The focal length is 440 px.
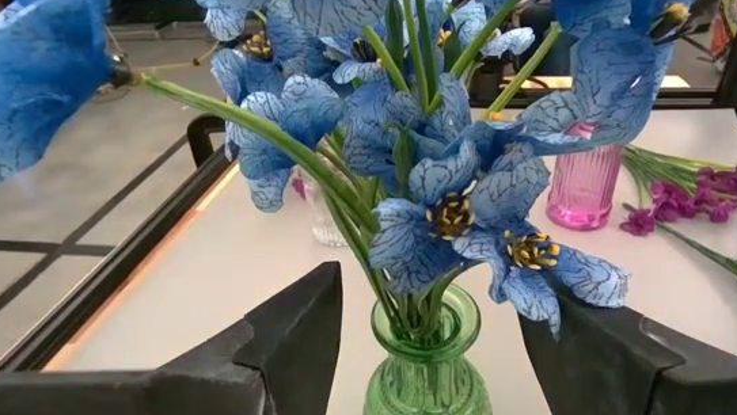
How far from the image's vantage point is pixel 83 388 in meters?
0.04

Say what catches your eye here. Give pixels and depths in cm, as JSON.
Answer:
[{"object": "green vase", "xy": [428, 387], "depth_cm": 20.8}]

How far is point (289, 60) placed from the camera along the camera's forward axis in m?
0.12

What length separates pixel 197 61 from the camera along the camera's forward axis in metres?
4.04

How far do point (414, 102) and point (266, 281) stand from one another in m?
0.36

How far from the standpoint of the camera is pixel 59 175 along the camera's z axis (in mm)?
2751

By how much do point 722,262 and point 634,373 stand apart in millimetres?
437

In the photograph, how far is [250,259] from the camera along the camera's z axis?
0.46m

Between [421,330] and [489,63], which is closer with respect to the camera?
[421,330]

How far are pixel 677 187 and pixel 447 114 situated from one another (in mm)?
476

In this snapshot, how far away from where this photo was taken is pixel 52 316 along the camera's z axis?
40.1cm

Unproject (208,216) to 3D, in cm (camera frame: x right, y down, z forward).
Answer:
(-19.2, 1.1, 53.7)

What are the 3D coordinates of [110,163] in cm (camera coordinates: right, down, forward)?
(-162.7, -28.0, 283.7)

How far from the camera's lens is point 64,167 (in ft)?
9.29

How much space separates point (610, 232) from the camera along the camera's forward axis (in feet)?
1.46

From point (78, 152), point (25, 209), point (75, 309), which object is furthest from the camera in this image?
point (78, 152)

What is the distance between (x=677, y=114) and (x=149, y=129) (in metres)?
3.32

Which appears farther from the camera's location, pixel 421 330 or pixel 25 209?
pixel 25 209
